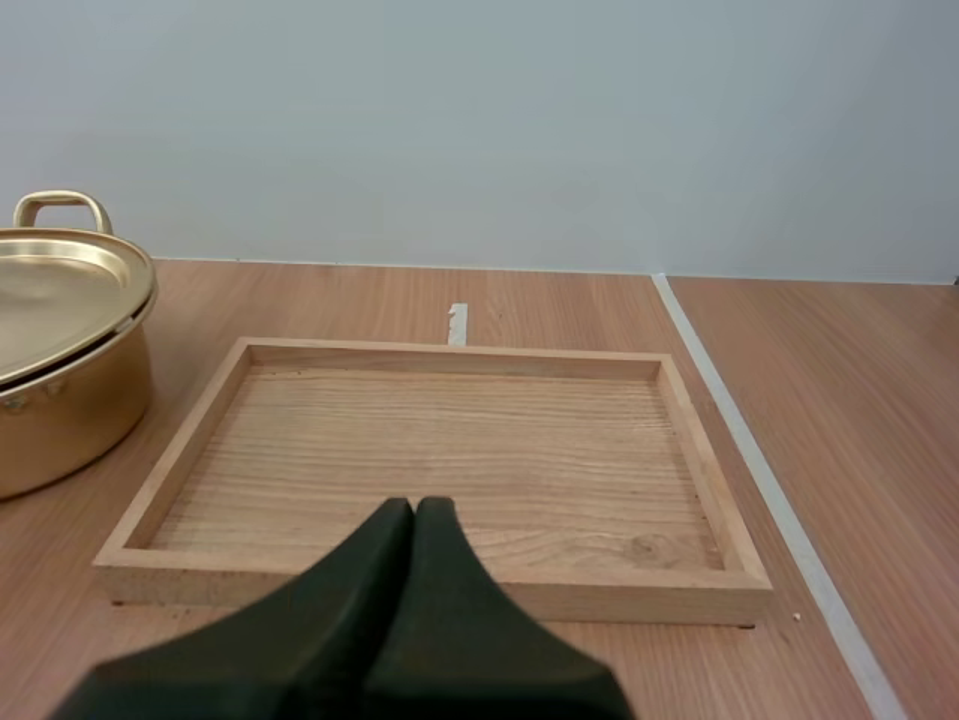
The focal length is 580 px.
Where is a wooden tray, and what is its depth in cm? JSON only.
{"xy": [574, 461], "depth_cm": 29.5}
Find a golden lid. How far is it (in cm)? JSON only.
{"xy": [71, 284], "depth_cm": 29.8}
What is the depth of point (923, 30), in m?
0.38
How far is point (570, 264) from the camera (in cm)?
48.3
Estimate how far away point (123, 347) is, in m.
0.28
